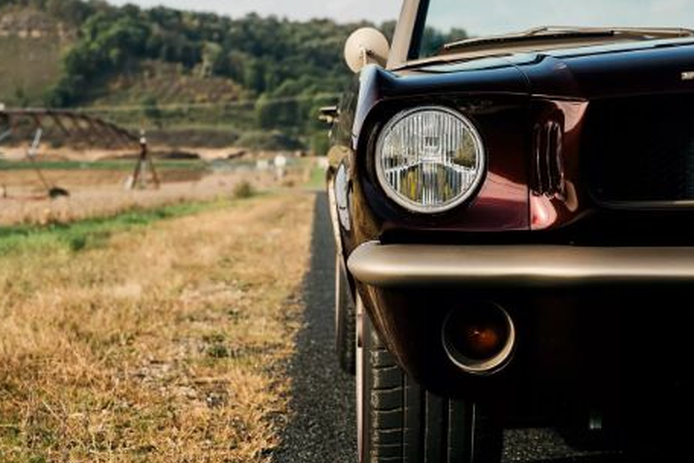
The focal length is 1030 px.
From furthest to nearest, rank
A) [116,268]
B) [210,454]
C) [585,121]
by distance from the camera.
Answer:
[116,268]
[210,454]
[585,121]

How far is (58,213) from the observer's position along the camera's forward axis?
18.4m

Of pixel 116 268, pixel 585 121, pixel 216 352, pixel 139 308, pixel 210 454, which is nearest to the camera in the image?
pixel 585 121

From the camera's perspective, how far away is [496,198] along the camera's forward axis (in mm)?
2415

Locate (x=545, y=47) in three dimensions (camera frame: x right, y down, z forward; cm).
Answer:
(60, -55, 310)

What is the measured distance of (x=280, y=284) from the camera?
27.1 feet

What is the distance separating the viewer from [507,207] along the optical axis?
241 centimetres

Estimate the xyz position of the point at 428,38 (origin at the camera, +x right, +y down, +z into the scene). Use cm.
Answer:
(29, -68, 365)

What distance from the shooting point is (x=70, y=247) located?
10988mm

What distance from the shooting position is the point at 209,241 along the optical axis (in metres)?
12.0

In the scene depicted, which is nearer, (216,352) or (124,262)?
(216,352)

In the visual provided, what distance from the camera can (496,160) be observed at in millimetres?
2433

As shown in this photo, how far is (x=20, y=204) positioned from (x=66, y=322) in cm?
1469

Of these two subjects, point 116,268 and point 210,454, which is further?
point 116,268

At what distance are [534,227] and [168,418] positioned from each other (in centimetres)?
187

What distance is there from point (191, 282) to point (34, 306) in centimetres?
209

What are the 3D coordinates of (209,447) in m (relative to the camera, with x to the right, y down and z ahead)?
(-0.45, 0.71, 3.42)

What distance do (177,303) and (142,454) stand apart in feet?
10.8

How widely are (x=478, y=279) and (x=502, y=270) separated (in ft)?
0.19

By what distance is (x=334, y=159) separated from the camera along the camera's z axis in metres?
3.49

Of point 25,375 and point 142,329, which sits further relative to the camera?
point 142,329

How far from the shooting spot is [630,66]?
247cm

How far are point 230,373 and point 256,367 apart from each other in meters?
0.28
